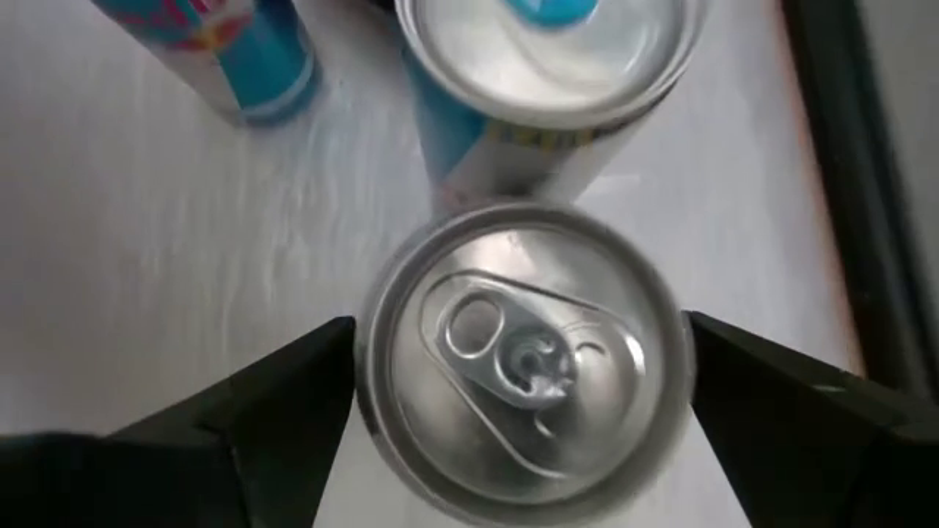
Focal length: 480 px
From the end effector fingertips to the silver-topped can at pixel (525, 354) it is 2.3 centimetres.
